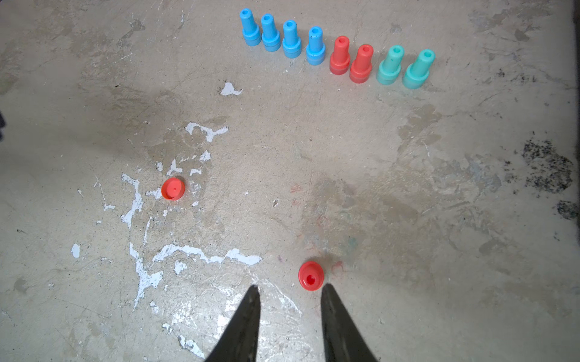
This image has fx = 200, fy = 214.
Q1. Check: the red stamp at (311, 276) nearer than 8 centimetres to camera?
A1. no

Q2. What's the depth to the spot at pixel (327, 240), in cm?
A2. The camera is 22.4 centimetres from the spot at pixel (327, 240).

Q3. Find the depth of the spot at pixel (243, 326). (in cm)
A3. Approximately 6.9 centimetres.

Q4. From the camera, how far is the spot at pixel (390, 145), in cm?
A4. Its depth is about 24.5 centimetres.

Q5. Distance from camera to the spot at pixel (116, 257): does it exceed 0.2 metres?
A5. yes

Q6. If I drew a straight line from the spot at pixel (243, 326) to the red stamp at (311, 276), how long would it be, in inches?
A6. Somewhere around 5.1 inches.

